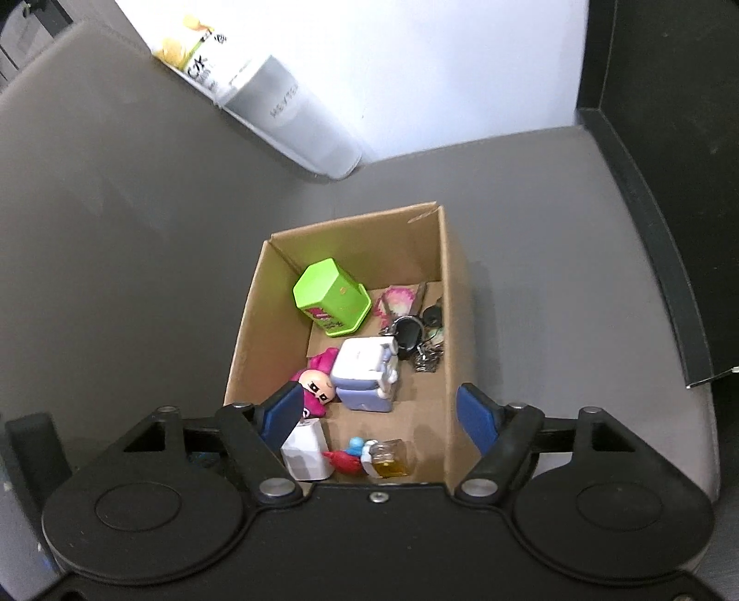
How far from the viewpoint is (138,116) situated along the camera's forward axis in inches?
9.08

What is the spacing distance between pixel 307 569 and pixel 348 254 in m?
0.260

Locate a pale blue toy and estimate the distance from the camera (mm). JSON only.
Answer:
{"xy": [367, 372], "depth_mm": 238}

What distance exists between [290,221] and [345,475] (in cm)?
28.4

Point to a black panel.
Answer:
[670, 185]

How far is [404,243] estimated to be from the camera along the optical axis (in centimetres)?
26.5

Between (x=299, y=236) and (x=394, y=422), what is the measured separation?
0.168m

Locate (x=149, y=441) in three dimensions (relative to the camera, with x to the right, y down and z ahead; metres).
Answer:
(-0.060, 0.035, 0.070)

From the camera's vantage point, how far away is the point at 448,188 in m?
0.346

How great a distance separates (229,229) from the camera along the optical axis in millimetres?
320

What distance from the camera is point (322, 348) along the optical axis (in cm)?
30.8

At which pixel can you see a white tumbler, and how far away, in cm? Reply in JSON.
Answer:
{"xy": [296, 116], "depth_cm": 32.7}

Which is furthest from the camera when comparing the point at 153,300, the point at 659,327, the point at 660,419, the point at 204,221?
the point at 204,221

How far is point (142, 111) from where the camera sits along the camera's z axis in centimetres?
23.4

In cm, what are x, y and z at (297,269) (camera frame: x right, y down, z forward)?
(-7.5, -3.4, 31.0)

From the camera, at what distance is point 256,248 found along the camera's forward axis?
34.5cm

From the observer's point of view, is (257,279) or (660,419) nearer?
(660,419)

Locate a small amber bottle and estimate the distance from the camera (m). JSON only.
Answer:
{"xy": [390, 458], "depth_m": 0.213}

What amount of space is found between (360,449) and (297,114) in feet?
1.097

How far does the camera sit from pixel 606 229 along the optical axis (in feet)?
0.854

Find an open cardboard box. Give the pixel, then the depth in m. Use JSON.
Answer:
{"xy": [455, 287], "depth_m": 0.212}

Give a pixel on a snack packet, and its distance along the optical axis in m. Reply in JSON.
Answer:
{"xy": [194, 46], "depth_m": 0.233}

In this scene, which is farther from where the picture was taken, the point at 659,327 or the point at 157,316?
the point at 157,316
